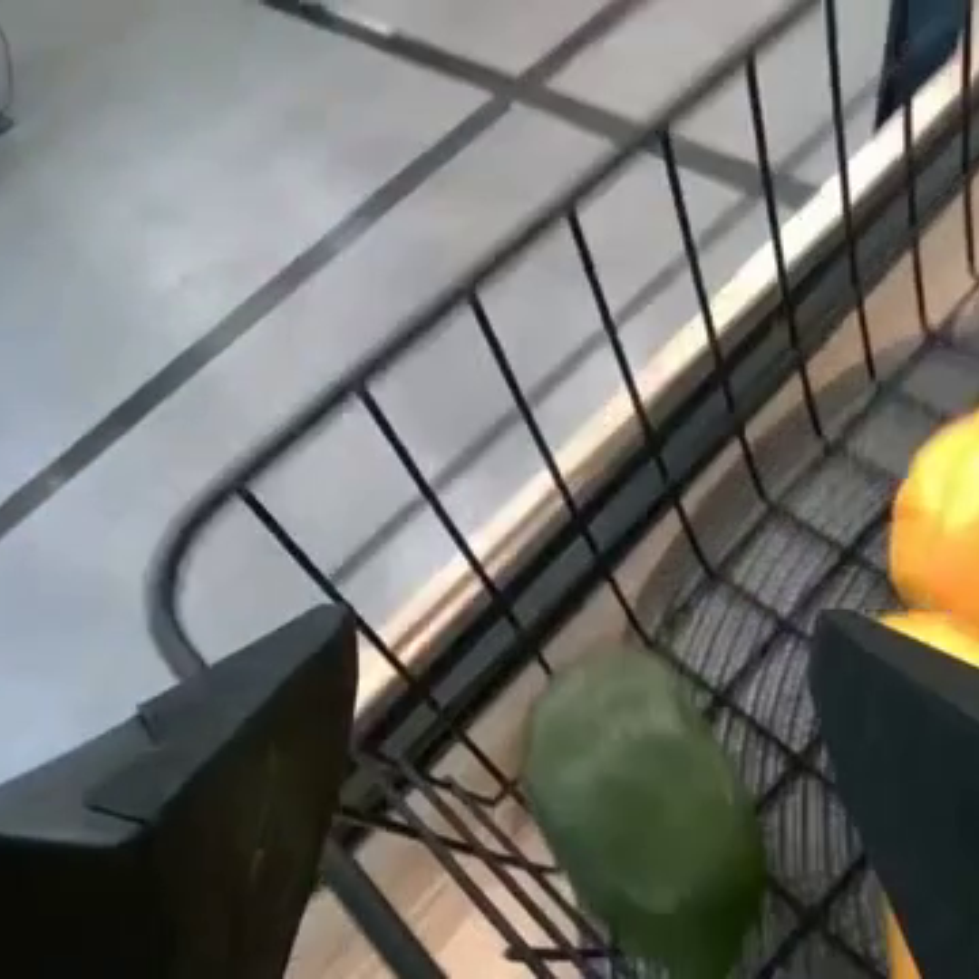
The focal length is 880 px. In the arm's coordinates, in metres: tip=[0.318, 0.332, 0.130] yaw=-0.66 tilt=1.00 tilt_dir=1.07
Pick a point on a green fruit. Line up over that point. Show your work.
Green fruit: pixel (640, 800)
Going straight down, the gripper lands at: (682, 850)
Gap right in the image: about -0.008 m
Gap up in the image: about 0.010 m
Image right, in the arm's axes = (cos(yaw), sin(yaw)) = (cos(-0.66), sin(-0.66)) = (0.790, -0.613)
Image up, in the arm's axes = (-sin(yaw), cos(yaw)) = (0.613, 0.790)
Move = gap right * image right + gap up * image up = -0.008 * (0.790, -0.613) + 0.010 * (0.613, 0.790) = (0.000, 0.013) m
Target = tip + move = (0.318, 0.332) + (0.000, 0.013) = (0.318, 0.345) m
Length of the move = sqrt(0.000^2 + 0.013^2) = 0.013 m
Already lined up (within 0.02 m)? 0.013 < 0.02, so yes
